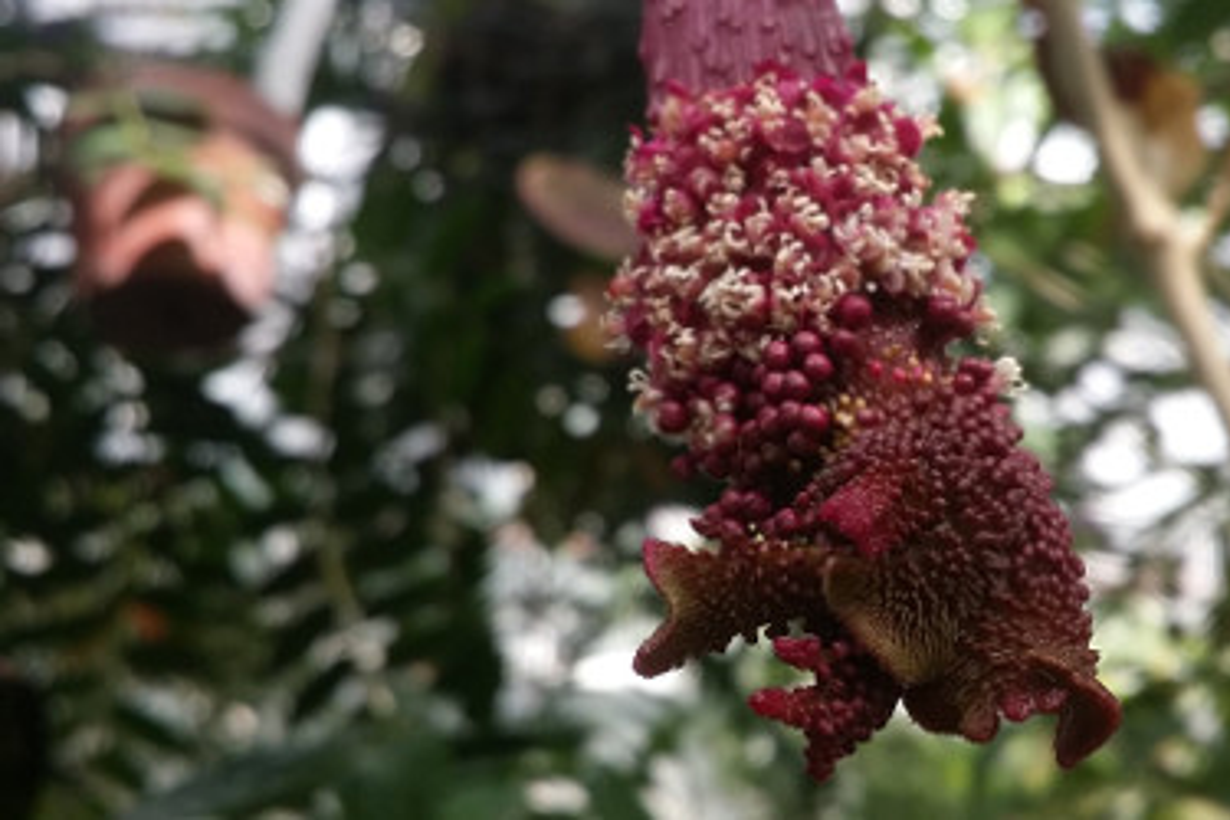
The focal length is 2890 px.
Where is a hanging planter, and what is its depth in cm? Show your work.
Location: (175, 205)
Endpoints: (165, 352), (182, 67)
Apparent span = √((182 - 165)² + (352 - 67)²) = 286 px
Real span ≈ 19.0 cm
Distance from the camera = focal length × real span / apparent span = 2890 × 19.0 / 286 = 192.0 cm
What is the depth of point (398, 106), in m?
2.204
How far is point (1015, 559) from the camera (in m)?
0.994
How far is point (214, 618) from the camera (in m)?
2.174
